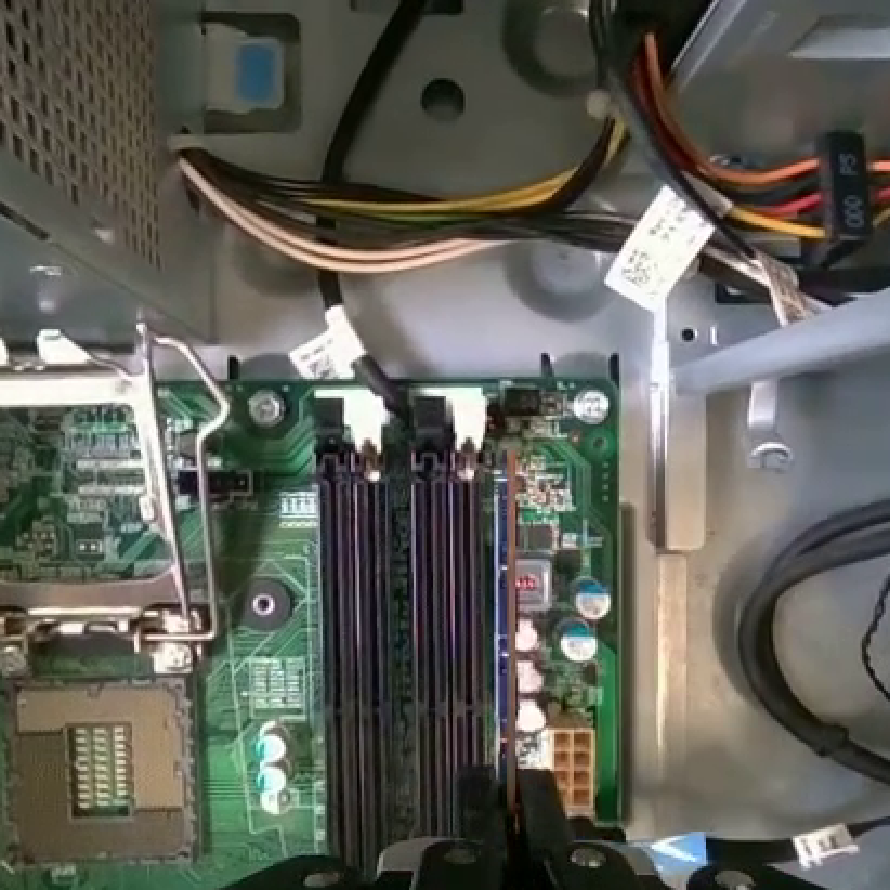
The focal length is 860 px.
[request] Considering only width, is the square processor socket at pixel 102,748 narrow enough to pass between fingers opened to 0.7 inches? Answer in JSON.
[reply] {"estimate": false}
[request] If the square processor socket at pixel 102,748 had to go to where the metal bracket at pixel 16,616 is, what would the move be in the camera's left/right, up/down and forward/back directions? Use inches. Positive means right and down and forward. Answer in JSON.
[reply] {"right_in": -0.6, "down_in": -1.2, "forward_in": -0.3}
